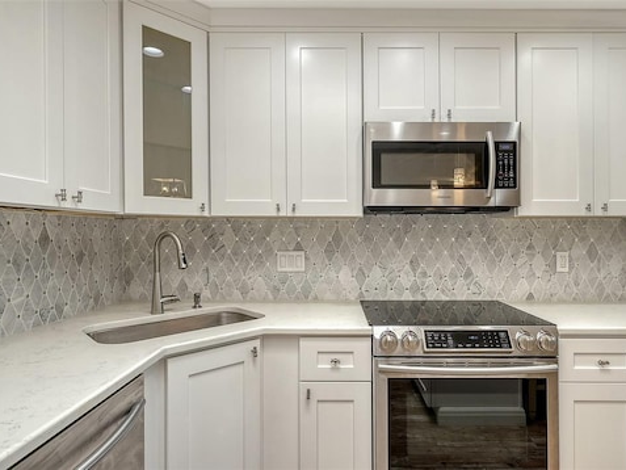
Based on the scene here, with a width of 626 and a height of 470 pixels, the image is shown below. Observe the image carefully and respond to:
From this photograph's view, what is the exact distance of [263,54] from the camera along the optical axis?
214cm

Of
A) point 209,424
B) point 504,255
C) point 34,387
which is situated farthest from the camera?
point 504,255

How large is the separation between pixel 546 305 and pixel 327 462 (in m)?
1.48

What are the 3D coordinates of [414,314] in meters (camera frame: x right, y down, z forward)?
(0.50, 0.39, 2.06)

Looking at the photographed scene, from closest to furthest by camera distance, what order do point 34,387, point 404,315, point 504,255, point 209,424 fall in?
point 34,387, point 209,424, point 404,315, point 504,255

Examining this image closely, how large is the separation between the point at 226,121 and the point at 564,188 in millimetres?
1765

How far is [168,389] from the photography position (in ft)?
5.06

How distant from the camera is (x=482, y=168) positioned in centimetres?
206

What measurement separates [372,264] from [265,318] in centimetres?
77

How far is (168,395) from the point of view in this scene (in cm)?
155

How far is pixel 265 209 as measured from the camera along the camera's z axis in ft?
7.06

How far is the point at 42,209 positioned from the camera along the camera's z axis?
4.99 ft

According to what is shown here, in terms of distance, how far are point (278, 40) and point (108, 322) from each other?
1.59 meters

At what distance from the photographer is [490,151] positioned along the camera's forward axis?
6.60 feet

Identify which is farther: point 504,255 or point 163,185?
point 504,255

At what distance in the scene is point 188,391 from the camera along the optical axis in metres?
1.60

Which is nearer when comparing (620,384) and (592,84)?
(620,384)

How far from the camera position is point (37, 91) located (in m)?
1.35

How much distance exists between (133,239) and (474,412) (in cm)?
203

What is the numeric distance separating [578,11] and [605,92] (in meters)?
0.44

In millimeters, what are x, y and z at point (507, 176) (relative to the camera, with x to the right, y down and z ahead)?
(967, -291, 2040)

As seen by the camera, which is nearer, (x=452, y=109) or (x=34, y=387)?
(x=34, y=387)

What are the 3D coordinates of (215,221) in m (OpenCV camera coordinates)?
(-0.57, -0.08, 2.50)
